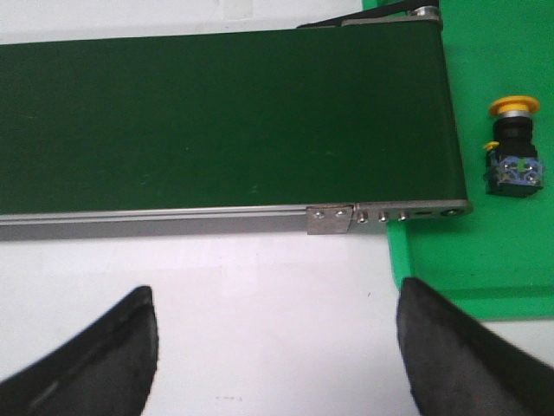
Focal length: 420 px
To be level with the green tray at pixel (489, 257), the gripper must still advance 0.202 m.
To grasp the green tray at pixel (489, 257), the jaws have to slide right.
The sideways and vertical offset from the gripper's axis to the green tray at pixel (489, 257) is 0.169 m to the right and 0.093 m down.
